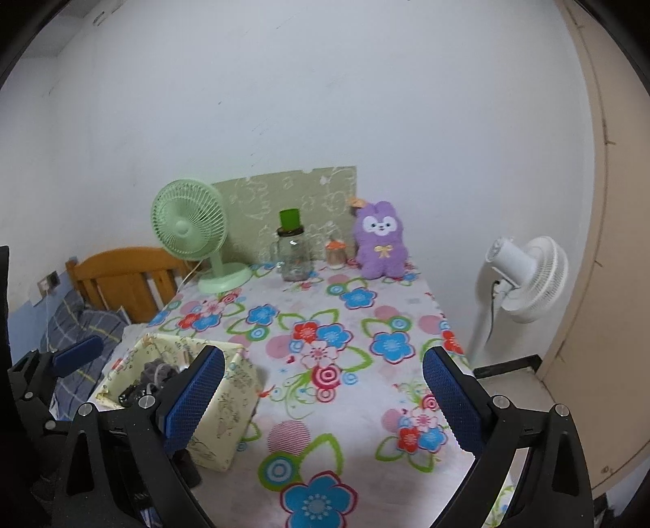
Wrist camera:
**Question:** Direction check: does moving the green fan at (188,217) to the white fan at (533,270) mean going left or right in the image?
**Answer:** Right

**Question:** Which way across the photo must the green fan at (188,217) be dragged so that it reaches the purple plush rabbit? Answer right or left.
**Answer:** Right

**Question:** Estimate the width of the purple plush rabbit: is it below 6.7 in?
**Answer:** Yes

